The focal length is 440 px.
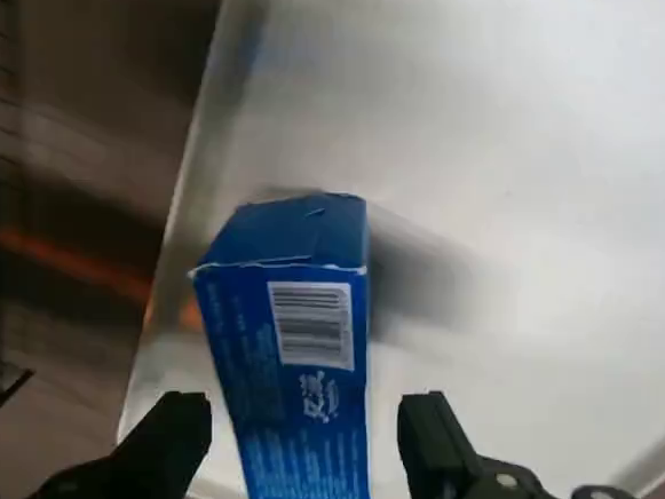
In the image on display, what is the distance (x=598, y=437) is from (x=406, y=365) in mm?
109

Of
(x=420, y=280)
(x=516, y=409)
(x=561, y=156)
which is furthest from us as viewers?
(x=516, y=409)

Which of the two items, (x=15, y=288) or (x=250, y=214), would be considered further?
(x=15, y=288)

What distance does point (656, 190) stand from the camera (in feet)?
0.549

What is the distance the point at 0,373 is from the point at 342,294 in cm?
24.0

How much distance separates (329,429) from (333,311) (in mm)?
53

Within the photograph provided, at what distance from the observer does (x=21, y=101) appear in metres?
0.183

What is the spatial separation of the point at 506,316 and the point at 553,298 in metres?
0.021

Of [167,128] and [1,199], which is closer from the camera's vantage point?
[167,128]

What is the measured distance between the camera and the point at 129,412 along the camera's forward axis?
0.846 feet

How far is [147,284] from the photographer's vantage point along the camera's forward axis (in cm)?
21.8

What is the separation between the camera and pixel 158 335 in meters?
0.230

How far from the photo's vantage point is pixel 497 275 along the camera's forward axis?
19.1 cm

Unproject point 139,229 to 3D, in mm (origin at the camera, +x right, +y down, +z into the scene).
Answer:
(-89, -9, 204)

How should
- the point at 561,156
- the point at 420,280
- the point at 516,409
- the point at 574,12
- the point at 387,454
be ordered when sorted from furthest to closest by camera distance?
the point at 387,454 > the point at 516,409 > the point at 420,280 > the point at 561,156 > the point at 574,12

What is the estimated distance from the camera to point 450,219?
0.183 meters

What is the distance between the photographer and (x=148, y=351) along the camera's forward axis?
23.6 cm

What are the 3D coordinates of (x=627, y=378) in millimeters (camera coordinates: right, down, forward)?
(141, 61, 207)

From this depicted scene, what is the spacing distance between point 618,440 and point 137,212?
0.265 metres

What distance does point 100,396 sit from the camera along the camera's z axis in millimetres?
259

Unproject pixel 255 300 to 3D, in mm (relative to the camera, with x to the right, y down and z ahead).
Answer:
(-24, 16, 139)

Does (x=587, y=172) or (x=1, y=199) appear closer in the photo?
(x=587, y=172)

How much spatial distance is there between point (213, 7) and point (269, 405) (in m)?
0.145
